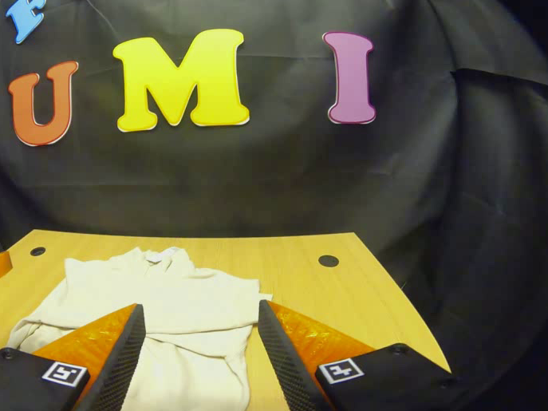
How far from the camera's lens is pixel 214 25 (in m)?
0.51

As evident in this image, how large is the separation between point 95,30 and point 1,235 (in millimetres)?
1024

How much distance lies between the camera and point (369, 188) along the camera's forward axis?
29.38 inches

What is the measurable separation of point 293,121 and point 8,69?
1015mm

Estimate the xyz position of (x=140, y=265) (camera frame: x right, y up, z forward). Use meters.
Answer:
(-0.308, -0.167, 0.533)

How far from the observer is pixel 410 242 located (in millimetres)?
828

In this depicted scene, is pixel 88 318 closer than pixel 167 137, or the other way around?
pixel 88 318

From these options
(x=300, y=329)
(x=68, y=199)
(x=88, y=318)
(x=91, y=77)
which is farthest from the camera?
(x=68, y=199)

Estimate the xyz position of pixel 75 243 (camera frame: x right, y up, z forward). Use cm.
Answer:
(-59.9, -14.5, 60.7)

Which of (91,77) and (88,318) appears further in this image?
(91,77)

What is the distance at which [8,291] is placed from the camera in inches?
12.99

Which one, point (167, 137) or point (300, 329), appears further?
point (167, 137)

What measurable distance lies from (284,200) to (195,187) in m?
0.25

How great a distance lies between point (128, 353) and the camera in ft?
0.29

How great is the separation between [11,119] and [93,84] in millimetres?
379

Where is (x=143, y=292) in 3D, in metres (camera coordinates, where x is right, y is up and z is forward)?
(-0.245, -0.199, 0.428)

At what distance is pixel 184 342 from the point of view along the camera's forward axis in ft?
1.09

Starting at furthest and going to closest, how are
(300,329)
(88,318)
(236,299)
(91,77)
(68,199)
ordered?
(68,199), (91,77), (236,299), (88,318), (300,329)

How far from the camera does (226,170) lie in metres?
0.67

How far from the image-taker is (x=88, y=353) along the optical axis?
0.07 metres

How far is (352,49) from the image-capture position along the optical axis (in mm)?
573

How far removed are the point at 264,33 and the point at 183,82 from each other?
10.56 inches

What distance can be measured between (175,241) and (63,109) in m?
0.59
